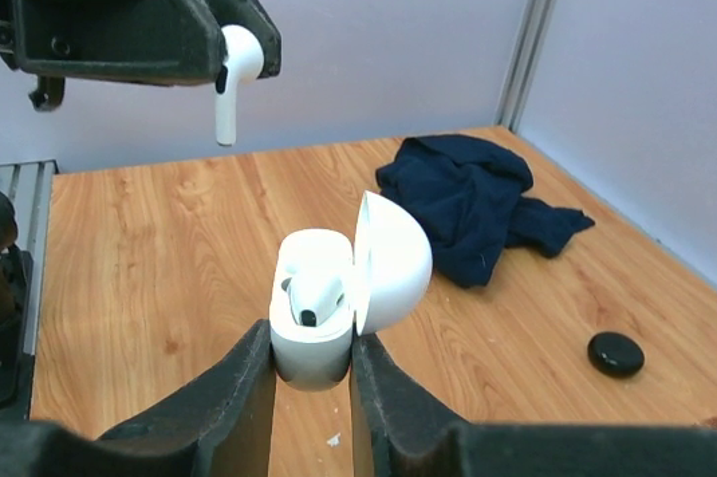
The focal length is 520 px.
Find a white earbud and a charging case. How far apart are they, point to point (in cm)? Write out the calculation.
White earbud: pixel (243, 62), depth ≈ 14.3 cm
Charging case: pixel (386, 269), depth ≈ 11.8 cm
Offset across the image ≈ 6.8 cm
Depth offset = 14.3 - 11.8 = 2.5 cm
Distance = √(offset across the image² + depth offset²) = √(6.8² + 2.5²) = 7.2 cm
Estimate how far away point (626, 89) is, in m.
0.690
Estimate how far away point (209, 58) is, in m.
0.138
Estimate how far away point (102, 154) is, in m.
0.724
